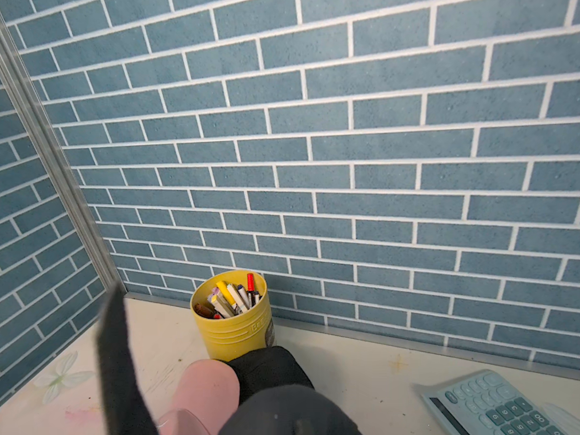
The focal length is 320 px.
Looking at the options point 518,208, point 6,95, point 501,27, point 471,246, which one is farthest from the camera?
point 6,95

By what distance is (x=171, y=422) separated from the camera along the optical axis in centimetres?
36.2

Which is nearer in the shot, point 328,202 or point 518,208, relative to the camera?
point 518,208

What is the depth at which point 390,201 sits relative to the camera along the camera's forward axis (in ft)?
1.626

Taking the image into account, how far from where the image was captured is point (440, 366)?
50.9cm

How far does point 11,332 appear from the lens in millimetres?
635

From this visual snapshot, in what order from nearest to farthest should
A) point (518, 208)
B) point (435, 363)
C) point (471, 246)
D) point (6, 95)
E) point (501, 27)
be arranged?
point (501, 27)
point (518, 208)
point (471, 246)
point (435, 363)
point (6, 95)

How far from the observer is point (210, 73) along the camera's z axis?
0.513 m

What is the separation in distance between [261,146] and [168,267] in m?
0.387

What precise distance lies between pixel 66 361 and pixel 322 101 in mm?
681

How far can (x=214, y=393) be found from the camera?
40.5cm

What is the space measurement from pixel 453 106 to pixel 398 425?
15.93 inches

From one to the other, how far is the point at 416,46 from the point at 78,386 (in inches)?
29.62

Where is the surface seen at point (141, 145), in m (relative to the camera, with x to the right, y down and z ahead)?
(-0.281, -0.125, 0.622)

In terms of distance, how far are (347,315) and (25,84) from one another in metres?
0.758

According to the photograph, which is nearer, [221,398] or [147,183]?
[221,398]

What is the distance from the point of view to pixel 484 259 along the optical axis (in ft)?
1.577

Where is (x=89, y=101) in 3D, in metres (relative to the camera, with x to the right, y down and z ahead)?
(-0.377, -0.201, 0.622)

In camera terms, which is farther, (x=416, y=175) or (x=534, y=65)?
(x=416, y=175)

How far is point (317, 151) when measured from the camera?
0.504m

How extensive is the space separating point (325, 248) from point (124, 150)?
1.417ft

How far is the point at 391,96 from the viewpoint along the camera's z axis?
0.441 meters

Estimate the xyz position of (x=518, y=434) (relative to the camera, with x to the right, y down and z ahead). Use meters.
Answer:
(0.288, 0.255, 0.390)
